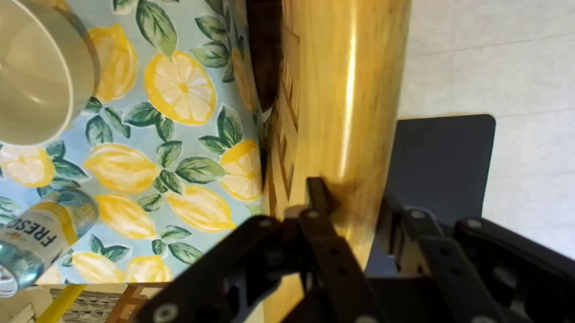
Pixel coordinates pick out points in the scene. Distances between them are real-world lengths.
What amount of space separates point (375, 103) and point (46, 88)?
37.4 centimetres

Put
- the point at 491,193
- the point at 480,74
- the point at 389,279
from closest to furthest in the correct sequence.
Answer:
the point at 389,279
the point at 480,74
the point at 491,193

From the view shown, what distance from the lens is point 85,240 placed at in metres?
0.473

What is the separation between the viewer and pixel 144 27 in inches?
12.65

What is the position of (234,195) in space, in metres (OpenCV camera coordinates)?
(-0.066, 0.042, 0.403)

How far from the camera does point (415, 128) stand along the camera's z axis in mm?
1126

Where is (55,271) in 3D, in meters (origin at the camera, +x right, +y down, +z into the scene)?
(-0.362, 0.172, 0.513)

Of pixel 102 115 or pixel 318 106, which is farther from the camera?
pixel 102 115

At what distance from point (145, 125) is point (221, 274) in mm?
322

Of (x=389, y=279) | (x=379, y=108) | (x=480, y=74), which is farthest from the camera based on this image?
(x=480, y=74)

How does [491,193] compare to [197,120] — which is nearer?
[197,120]

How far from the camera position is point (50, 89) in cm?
35.3

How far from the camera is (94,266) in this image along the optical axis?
0.497 metres

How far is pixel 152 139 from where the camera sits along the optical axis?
0.380 metres

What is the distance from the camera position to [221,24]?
32.3cm

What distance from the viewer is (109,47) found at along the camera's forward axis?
0.335 m

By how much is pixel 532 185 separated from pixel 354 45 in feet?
4.453

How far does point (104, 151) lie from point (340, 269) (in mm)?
389

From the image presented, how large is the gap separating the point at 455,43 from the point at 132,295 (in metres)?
1.298

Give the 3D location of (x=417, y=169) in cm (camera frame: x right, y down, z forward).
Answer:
(47.2, 3.1, 120.1)

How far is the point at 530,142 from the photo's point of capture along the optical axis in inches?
43.49

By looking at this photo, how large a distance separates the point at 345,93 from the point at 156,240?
0.407m

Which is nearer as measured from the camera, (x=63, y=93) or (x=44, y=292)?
(x=63, y=93)
